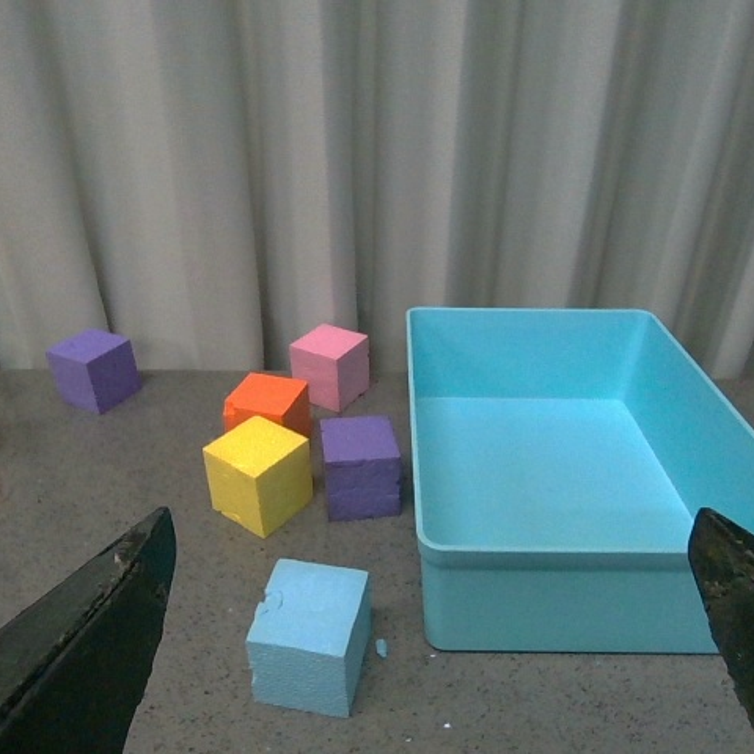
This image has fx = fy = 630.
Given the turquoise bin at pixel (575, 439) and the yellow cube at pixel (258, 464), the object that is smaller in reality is the yellow cube.
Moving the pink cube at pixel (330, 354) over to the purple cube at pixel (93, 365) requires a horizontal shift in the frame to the left.
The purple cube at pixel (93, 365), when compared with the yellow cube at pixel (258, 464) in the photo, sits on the left.
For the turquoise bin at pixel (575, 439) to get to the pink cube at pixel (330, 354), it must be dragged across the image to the left.
